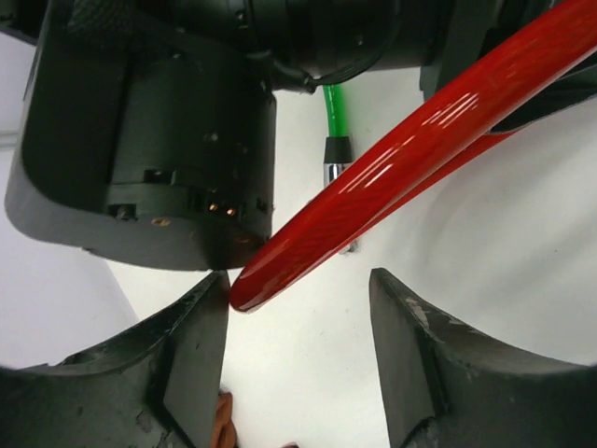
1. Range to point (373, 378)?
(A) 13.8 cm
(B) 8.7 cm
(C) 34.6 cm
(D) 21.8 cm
(C) 34.6 cm
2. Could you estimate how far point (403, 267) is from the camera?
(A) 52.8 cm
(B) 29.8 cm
(B) 29.8 cm
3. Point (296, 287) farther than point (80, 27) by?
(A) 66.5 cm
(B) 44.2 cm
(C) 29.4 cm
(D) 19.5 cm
(C) 29.4 cm
